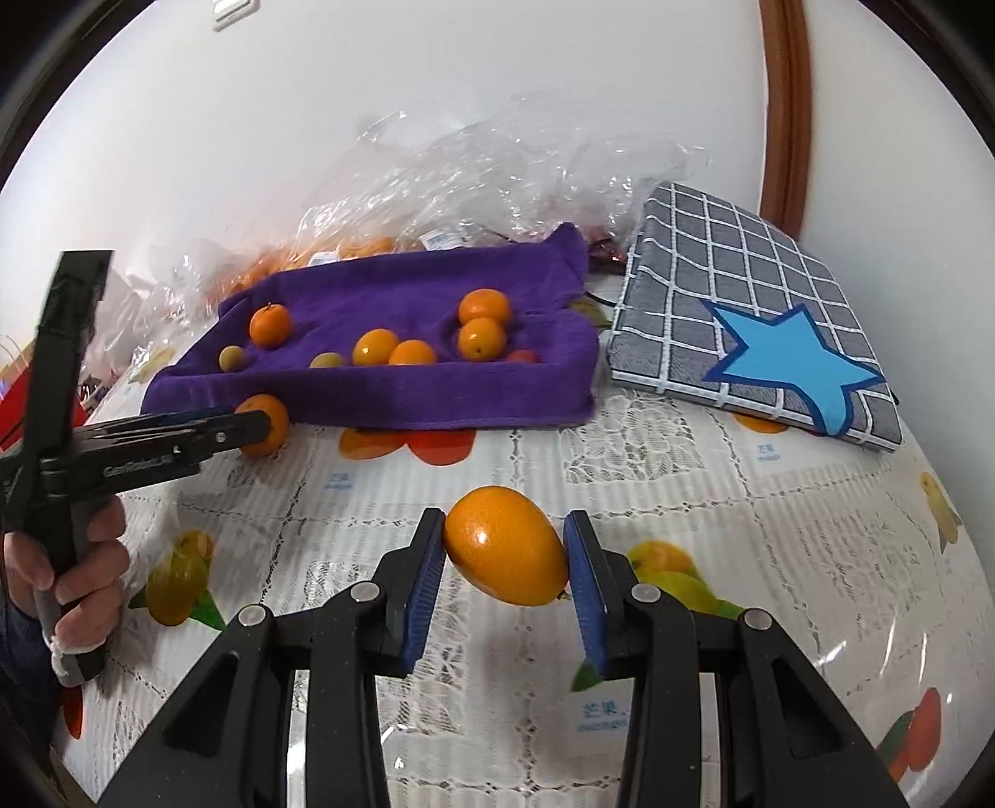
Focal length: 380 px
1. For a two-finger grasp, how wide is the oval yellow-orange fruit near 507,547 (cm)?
The oval yellow-orange fruit near 507,547 measures 3.1 centimetres across.
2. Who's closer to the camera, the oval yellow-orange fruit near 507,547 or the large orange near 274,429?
Of the two, the oval yellow-orange fruit near 507,547 and the large orange near 274,429, the one nearest the camera is the oval yellow-orange fruit.
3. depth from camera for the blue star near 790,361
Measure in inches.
Relative to the camera, the blue star near 790,361 sits at a depth of 8.5 inches.
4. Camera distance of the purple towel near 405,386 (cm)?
In camera coordinates, the purple towel near 405,386 has a depth of 20.7 centimetres.
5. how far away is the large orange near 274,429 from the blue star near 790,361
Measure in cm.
Measured in 3D, the distance from the blue star near 790,361 to the large orange near 274,429 is 34.8 centimetres.
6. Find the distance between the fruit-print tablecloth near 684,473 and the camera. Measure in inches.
Looking through the camera, the fruit-print tablecloth near 684,473 is about 7.3 inches away.
